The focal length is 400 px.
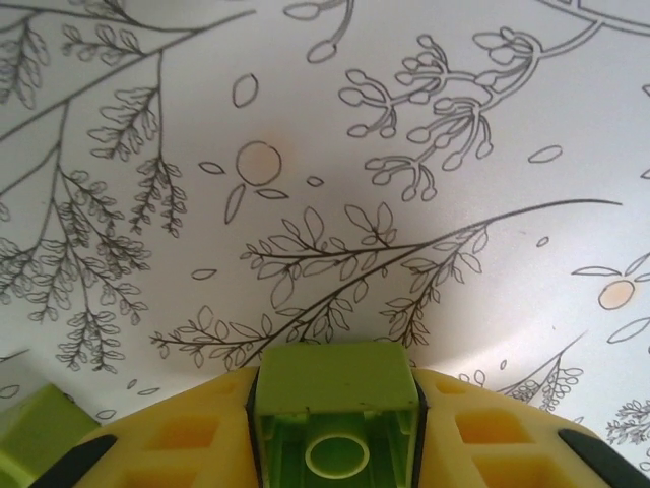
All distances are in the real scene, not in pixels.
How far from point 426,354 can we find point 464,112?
0.189 ft

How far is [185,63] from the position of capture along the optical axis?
0.072 meters

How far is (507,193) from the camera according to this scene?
0.084 metres

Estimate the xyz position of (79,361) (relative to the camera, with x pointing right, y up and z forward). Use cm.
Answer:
(-6.1, -2.8, 9.5)

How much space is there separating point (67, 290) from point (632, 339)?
5.41 inches

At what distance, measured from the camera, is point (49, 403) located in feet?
0.312

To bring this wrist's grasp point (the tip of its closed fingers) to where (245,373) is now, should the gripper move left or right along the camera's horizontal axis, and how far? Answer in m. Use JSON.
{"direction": "left", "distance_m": 0.021}

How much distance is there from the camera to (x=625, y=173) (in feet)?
0.273

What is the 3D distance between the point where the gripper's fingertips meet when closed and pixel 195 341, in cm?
3.6

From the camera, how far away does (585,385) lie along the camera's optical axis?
10.5cm

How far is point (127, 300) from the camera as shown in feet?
0.294

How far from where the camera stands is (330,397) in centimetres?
7.9

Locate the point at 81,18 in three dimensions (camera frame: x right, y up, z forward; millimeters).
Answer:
(-43, 39, 68)

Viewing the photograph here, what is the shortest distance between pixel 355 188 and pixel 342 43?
27mm

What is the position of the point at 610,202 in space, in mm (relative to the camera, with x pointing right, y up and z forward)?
(62, 9, 86)

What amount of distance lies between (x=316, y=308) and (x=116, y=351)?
1.96 inches

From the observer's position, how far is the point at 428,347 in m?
0.098

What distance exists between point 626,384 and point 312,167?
10.3 centimetres

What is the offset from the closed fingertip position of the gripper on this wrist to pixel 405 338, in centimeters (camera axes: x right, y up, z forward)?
(1.7, 1.2, 0.3)

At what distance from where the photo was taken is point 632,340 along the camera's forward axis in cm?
10.0

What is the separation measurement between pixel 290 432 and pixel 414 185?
0.059m

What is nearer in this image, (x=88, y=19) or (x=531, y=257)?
(x=88, y=19)
